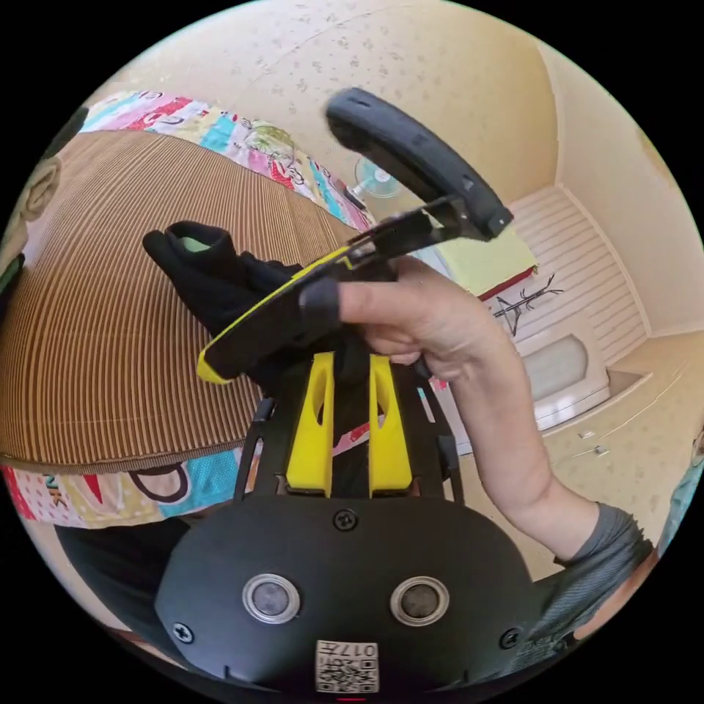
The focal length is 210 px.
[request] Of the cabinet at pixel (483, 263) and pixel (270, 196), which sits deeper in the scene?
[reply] the cabinet at pixel (483, 263)
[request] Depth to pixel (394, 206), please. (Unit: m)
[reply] 1.700 m
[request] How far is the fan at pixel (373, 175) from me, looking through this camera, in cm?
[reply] 112.1 cm
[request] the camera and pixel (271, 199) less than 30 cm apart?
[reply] no
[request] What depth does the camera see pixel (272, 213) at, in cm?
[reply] 49.5 cm
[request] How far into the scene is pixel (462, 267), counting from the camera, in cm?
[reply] 198.4 cm
